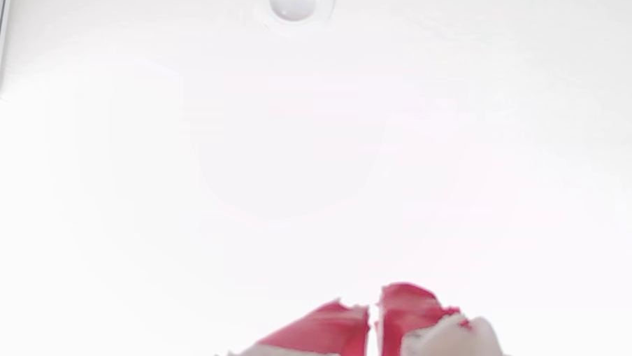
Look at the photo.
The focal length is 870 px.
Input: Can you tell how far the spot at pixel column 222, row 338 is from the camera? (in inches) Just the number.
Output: 25.1
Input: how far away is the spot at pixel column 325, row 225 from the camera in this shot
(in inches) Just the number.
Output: 25.4
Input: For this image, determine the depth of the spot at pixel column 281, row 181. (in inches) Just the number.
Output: 25.7
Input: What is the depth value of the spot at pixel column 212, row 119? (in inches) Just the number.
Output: 26.2
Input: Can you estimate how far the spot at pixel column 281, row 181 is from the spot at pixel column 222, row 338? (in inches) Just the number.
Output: 5.0
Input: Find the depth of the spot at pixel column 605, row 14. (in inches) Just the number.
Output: 26.0
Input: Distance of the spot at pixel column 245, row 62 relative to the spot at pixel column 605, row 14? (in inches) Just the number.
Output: 11.6
